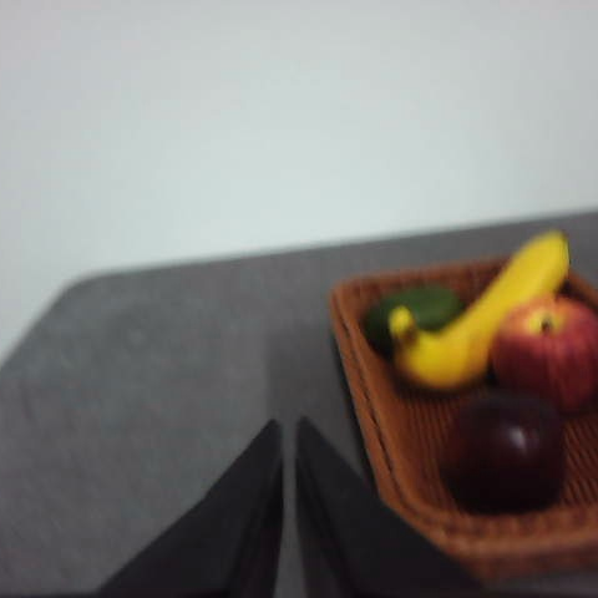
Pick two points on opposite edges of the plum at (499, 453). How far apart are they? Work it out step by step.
Real span ≈ 6.4 cm
Edge pixels: (441, 453), (563, 453)
Span in pixels = 563 - 441 = 122 px
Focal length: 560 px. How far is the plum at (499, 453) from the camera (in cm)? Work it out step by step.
Distance from the camera = focal length * real span / span in pixels = 560 * 6.4 / 122 = 29.4 cm
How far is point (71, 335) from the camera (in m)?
0.599
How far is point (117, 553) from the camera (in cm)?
32.6
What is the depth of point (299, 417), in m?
0.421
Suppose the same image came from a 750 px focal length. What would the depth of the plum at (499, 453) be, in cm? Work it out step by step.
Distance from the camera = focal length * real span / span in pixels = 750 * 6.4 / 122 = 39.3 cm
